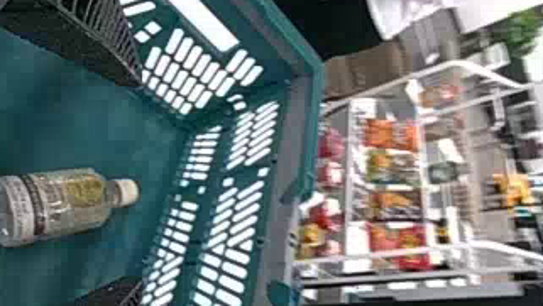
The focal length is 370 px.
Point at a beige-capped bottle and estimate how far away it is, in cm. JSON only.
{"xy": [65, 205], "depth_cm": 33.9}
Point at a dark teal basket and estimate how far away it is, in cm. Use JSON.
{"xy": [308, 120], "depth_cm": 38.5}
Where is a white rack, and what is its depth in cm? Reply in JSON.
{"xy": [510, 251], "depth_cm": 100.8}
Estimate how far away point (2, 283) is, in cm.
33.5
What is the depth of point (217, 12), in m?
0.372
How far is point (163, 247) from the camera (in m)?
0.441
